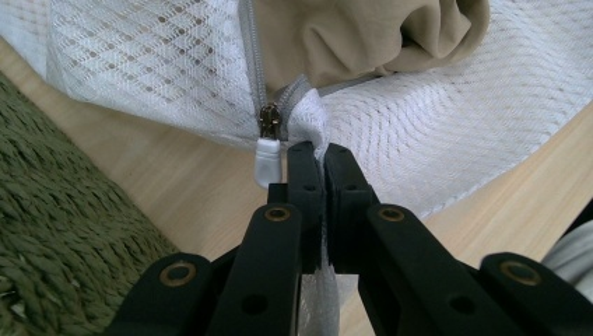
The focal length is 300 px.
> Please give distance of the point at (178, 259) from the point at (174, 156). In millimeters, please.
~124 mm
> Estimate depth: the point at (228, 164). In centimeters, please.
~17.8 cm
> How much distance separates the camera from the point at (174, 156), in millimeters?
~175 mm
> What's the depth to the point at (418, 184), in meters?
~0.171 m
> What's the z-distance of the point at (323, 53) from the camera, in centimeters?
~12.7 cm
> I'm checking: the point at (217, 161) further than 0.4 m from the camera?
No
